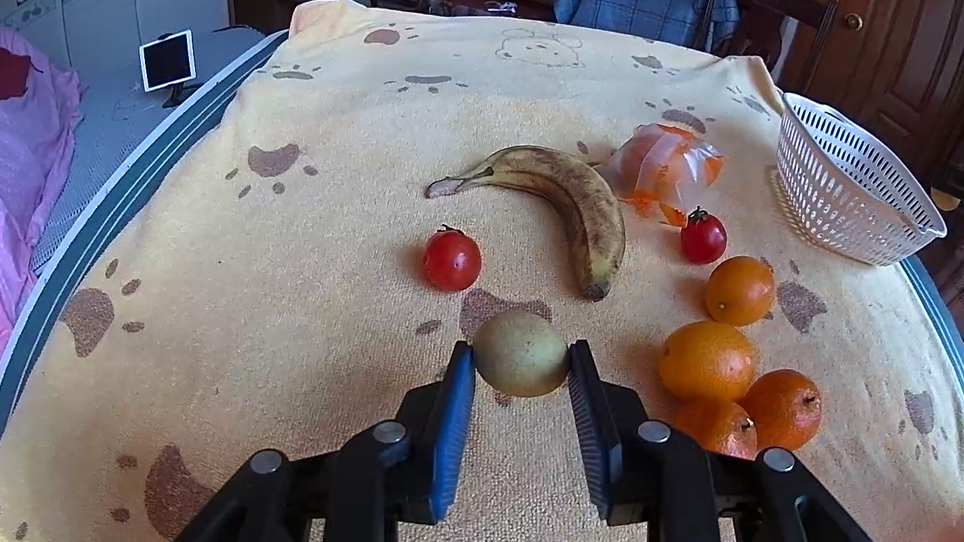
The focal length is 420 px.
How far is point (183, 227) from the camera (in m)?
0.190
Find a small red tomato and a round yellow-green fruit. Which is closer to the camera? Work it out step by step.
Small red tomato: pixel (451, 256), depth ≈ 18.6 cm
Round yellow-green fruit: pixel (519, 354), depth ≈ 11.2 cm
Compare the depths: 11.2 < 18.6
Closer to the camera: round yellow-green fruit
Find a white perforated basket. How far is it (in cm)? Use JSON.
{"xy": [850, 192], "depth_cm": 20.9}
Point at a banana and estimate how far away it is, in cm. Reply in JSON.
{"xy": [591, 213], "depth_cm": 21.7}
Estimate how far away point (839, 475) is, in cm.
13.9
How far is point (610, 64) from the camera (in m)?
0.446
